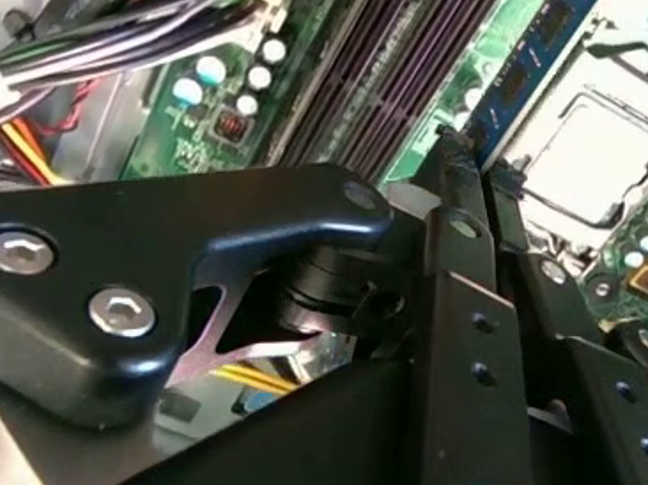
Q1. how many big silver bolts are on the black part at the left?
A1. there are two big silver bolts.

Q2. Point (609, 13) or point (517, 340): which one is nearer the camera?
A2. point (517, 340)

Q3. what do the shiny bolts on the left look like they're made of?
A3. metal

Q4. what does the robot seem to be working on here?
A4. handling a part inside a computer

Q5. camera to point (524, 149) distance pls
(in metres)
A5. 0.199 m

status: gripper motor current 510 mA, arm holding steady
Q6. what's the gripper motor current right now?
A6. 510 mA

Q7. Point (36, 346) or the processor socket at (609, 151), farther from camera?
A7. the processor socket at (609, 151)

